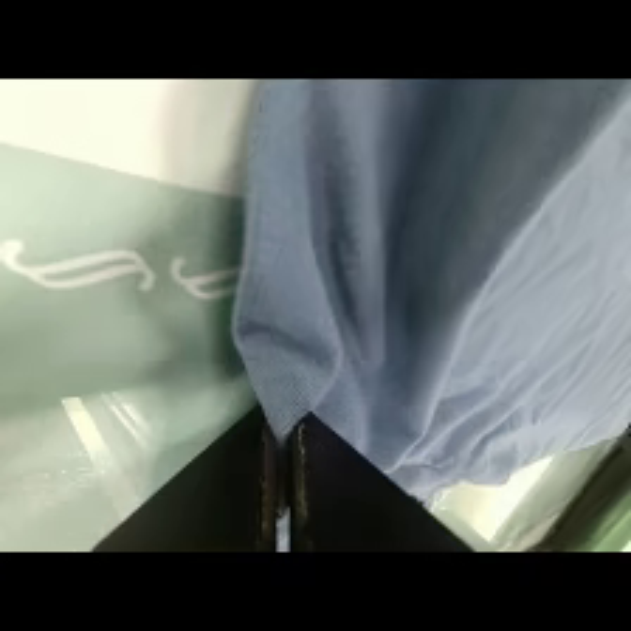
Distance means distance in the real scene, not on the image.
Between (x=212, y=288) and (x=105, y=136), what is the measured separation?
0.147 feet

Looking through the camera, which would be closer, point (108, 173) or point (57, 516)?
point (108, 173)

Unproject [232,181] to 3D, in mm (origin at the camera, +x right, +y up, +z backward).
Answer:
(-12, 29, -134)

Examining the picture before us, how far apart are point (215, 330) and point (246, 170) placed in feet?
0.132

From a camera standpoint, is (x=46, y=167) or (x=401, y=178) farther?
(x=401, y=178)

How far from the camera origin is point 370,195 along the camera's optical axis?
0.151m

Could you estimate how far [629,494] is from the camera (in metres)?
0.755

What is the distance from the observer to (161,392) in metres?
0.155

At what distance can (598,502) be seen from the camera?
773 millimetres

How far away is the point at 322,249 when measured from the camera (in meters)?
0.155

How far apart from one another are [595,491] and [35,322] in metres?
0.783

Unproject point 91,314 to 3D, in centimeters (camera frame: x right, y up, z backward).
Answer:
(-3.9, 0.2, -12.9)

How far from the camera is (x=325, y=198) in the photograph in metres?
0.147

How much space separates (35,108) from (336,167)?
0.207 ft

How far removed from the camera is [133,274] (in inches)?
5.15

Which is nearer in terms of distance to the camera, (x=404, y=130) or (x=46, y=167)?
(x=46, y=167)

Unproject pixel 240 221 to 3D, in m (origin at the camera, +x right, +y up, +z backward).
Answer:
(-0.011, 0.022, -0.142)

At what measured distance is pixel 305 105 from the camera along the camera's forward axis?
12.9cm

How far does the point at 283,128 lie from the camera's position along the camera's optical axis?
0.423 ft

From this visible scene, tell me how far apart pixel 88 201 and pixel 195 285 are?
0.111 ft

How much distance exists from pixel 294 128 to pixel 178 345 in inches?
2.09
